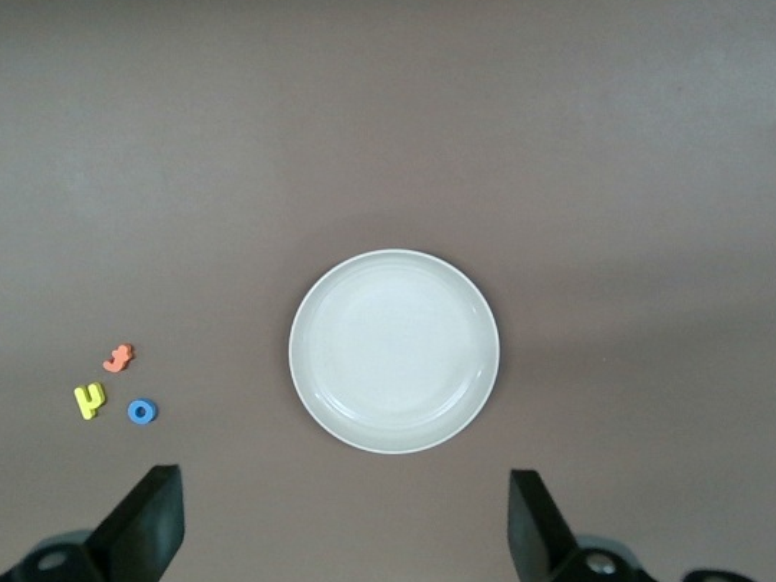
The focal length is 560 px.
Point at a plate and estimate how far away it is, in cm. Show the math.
Pixel: (394, 334)
Edges: (289, 352), (499, 352)
Size in the image = 499 − 289 = 210 px
Actual size ≈ 19.8 cm
Distance = focal length × actual size / size in the image = 560 × 19.8 / 210 = 52.8 cm
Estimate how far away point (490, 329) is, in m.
0.524
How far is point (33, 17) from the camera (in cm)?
50.3
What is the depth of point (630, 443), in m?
0.558
